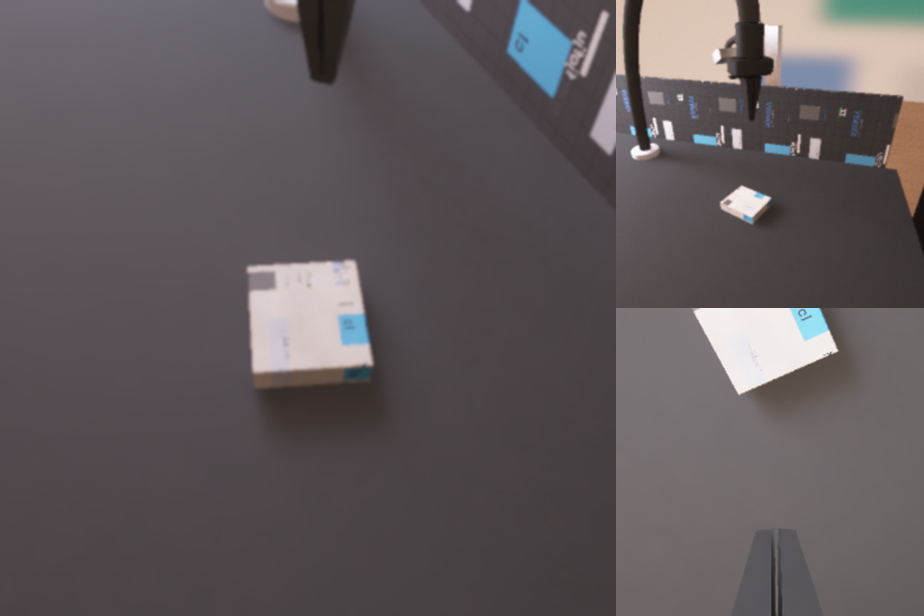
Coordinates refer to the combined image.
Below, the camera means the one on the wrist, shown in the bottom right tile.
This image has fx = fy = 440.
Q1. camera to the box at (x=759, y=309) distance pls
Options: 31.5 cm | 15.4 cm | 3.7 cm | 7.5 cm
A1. 31.5 cm

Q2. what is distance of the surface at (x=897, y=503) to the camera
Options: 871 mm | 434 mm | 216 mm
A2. 434 mm

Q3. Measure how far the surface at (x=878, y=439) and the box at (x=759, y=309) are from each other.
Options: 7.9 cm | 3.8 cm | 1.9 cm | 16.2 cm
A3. 16.2 cm

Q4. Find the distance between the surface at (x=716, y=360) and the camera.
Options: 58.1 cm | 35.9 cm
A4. 35.9 cm

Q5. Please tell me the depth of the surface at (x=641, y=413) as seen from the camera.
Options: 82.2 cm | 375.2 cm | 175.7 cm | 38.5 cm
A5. 38.5 cm

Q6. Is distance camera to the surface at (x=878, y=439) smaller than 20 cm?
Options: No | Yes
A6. No

